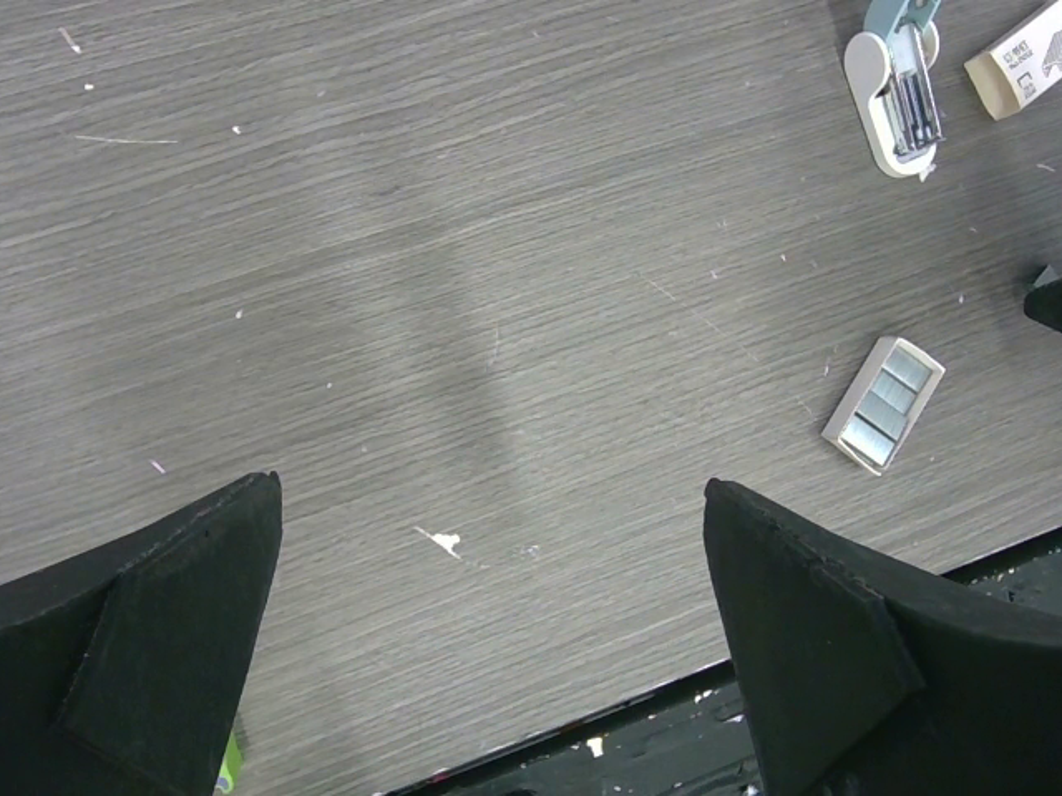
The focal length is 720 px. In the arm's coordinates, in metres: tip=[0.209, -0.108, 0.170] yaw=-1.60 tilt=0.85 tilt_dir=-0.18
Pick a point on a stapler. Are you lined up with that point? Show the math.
Stapler: at (891, 50)
Spot straight below the gripper: (434, 432)
Gap right in the image ~ 0.191 m
Gap up in the image ~ 0.163 m
Image right, in the arm's axes = (cos(yaw), sin(yaw)) = (cos(-1.60), sin(-1.60)) = (-0.029, -1.000)
Image up, in the arm's axes = (-sin(yaw), cos(yaw)) = (1.000, -0.029)
Move = gap right * image right + gap up * image up = 0.191 * (-0.029, -1.000) + 0.163 * (1.000, -0.029) = (0.157, -0.196) m
New position = tip + move = (0.209, -0.108) + (0.157, -0.196) = (0.366, -0.304) m
Length of the move = sqrt(0.157**2 + (-0.196)**2) = 0.251 m
Lined up (within 0.02 m)? 0.251 >= 0.02, so no
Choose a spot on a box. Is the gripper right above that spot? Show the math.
Box: at (1052, 42)
Spot straight below the gripper: (434, 432)
Gap right in the image ~ 0.275 m
Gap up in the image ~ 0.174 m
Image right, in the arm's axes = (cos(yaw), sin(yaw)) = (cos(-1.60), sin(-1.60)) = (-0.029, -1.000)
Image up, in the arm's axes = (-sin(yaw), cos(yaw)) = (1.000, -0.029)
Move = gap right * image right + gap up * image up = 0.275 * (-0.029, -1.000) + 0.174 * (1.000, -0.029) = (0.166, -0.280) m
New position = tip + move = (0.209, -0.108) + (0.166, -0.280) = (0.375, -0.388) m
Length of the move = sqrt(0.166**2 + (-0.280)**2) = 0.326 m
Lined up (within 0.02 m)? 0.326 >= 0.02, so no
